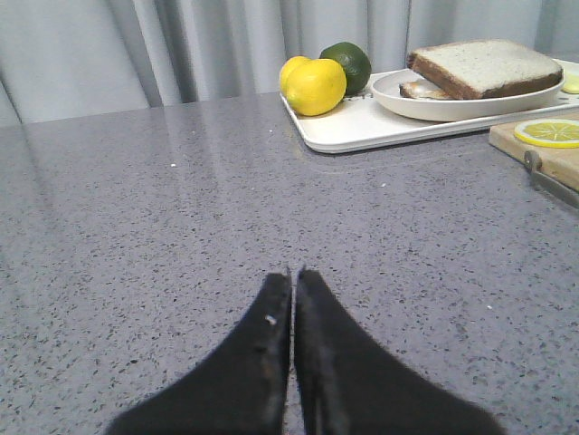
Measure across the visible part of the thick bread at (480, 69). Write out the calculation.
Physical size ≈ 14.4 cm
Edges: (419, 73), (558, 64)
Size in the image = √((558 - 419)² + (73 - 64)²) = 139 px
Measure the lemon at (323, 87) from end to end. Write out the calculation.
Physical size ≈ 7.1 cm
Edges: (285, 87), (345, 87)
Size in the image = 345 - 285 = 60 px
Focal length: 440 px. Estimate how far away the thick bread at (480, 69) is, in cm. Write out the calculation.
Distance from the camera = focal length · physical size / size in the image = 440 · 14.4 / 139 = 45.6 cm
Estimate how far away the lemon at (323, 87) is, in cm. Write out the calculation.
Distance from the camera = focal length · physical size / size in the image = 440 · 7.1 / 60 = 52.1 cm
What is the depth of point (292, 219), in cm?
31.0
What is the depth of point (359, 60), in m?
0.574
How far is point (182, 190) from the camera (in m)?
0.382
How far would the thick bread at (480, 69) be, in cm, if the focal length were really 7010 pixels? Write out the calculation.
Distance from the camera = focal length · physical size / size in the image = 7010 · 14.4 / 139 = 726.2 cm
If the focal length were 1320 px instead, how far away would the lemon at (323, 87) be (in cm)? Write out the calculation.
Distance from the camera = focal length · physical size / size in the image = 1320 · 7.1 / 60 = 156.2 cm
